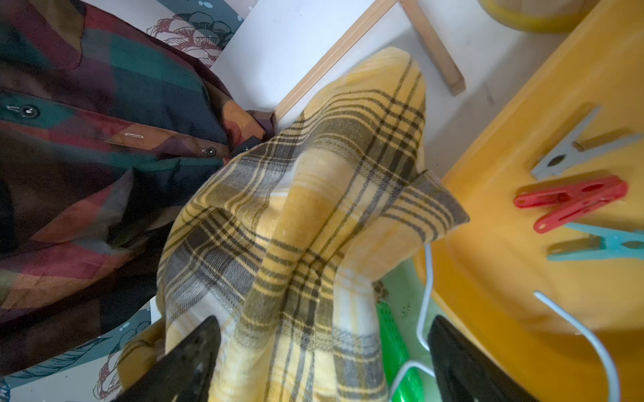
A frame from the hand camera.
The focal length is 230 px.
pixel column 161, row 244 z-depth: 28 centimetres.
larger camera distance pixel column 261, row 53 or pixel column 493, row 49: Pixel column 261, row 53.
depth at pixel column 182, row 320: 16 centimetres.
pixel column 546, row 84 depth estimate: 14 centimetres.
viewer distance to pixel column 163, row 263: 20 centimetres.
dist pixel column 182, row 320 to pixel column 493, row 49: 33 centimetres.
